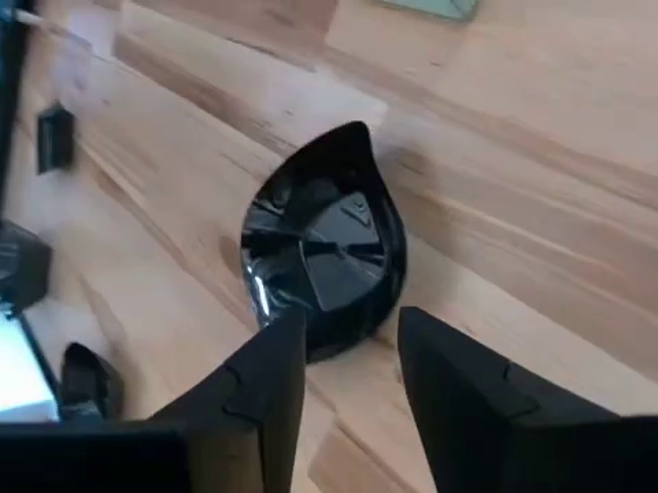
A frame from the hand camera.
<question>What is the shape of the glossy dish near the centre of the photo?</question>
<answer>It is shaped like a teardrop, with a rounded body that tapers to a point.</answer>
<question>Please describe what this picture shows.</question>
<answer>The picture shows a glossy black, pointed dish on a wooden surface, with two dark gripper jaws in the foreground and several dark objects at the left edge.</answer>
<question>Exercise: find the lateral displacement from the fingertips to the teardrop-shaped plate seen at (x=328, y=247). [cm] Tell me briefly.</question>
<answer>Probably 0.6 centimeters left.</answer>
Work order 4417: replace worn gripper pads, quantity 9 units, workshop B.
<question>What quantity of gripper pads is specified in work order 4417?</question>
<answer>9 units</answer>
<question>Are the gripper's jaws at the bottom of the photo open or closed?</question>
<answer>The jaws are open, with a clear gap between them.</answer>
